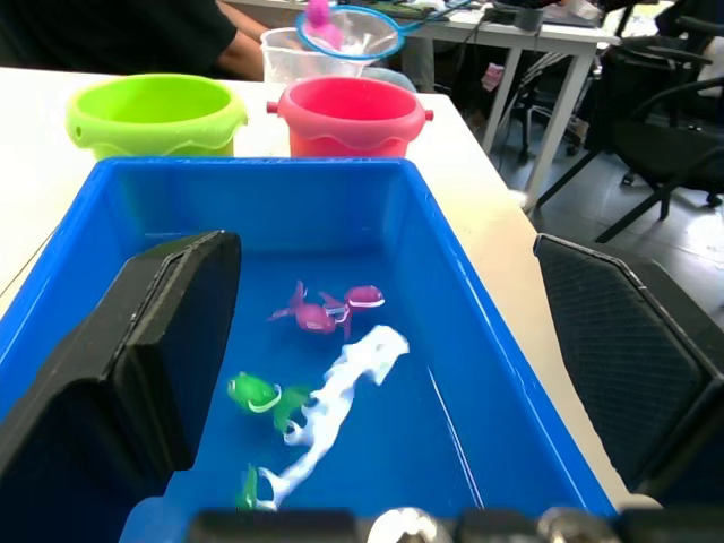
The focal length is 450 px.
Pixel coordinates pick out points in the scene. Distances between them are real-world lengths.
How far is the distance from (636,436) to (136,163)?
0.29m

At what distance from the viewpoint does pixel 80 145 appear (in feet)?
0.94

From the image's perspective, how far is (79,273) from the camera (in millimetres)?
220

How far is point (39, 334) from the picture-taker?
180 millimetres

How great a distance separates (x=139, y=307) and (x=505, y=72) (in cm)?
200.6

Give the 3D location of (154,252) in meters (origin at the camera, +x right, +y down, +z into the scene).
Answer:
(-0.034, -0.003, 0.073)

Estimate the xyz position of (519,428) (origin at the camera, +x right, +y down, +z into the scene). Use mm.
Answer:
(60, 59, 164)

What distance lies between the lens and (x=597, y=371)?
0.07 m

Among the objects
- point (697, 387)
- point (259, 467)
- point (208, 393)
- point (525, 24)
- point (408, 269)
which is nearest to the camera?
point (697, 387)

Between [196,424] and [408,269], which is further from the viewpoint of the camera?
[408,269]

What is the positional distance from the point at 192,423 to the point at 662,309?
0.237 feet

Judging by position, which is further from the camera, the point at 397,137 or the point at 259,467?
the point at 397,137

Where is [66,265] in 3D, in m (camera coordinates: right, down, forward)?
(-0.137, -0.002, 0.206)

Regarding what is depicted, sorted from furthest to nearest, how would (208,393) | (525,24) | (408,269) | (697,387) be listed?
(525,24), (408,269), (208,393), (697,387)

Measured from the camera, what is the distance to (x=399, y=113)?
38.5 cm

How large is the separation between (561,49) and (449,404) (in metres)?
1.25

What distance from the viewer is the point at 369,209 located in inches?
12.07

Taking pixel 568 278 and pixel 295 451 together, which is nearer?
pixel 568 278

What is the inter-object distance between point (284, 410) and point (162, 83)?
30.4cm

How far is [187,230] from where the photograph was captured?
30.0 cm

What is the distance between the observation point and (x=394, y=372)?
23.8 cm

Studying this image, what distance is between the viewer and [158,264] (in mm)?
70

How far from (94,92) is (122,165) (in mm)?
103
